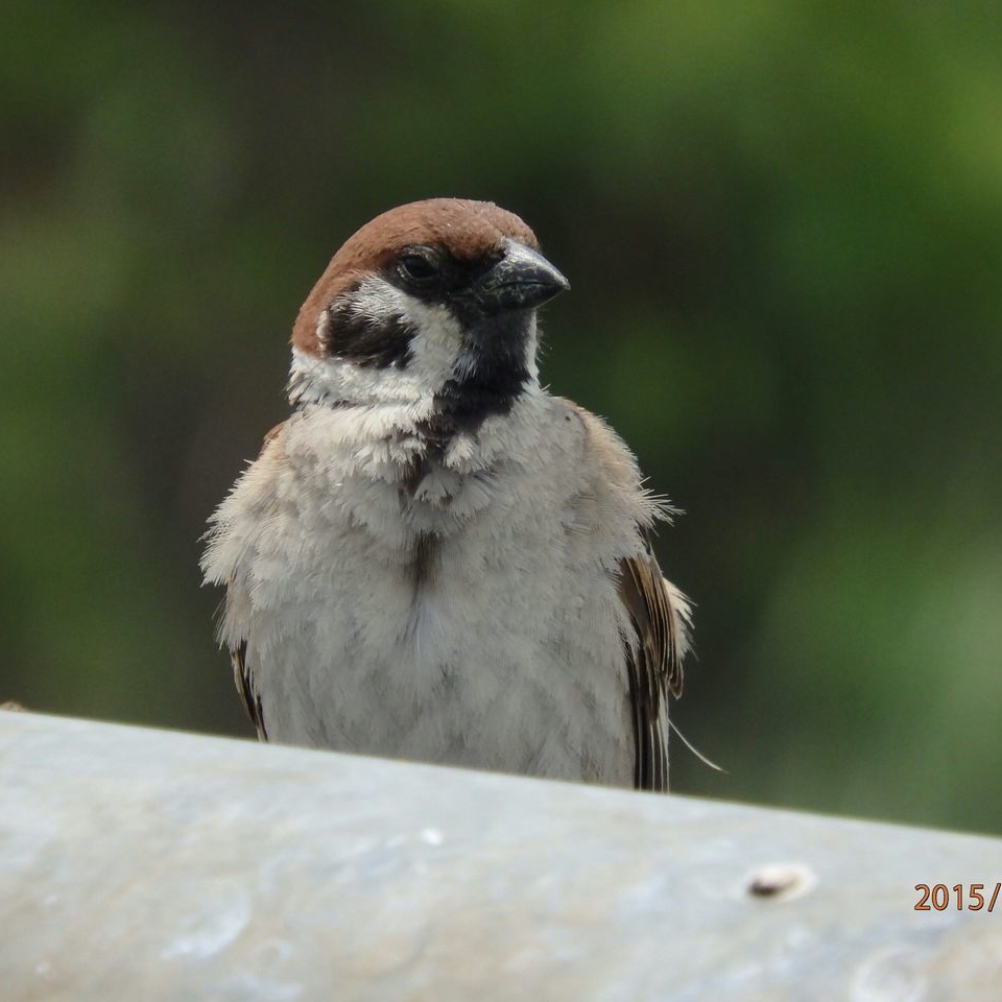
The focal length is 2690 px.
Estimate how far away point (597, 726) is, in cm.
31.3
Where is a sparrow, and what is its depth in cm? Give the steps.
Position in the image: (446, 528)
Endpoints: (373, 219), (509, 768)
Span in the image = sqrt((509 - 373)^2 + (768 - 219)^2) = 566 px
Physical span ≈ 6.5 cm
Distance = focal length * physical span / span in the image = 2690 * 6.5 / 566 = 30.9 cm
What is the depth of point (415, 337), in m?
0.32
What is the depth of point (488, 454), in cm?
30.6
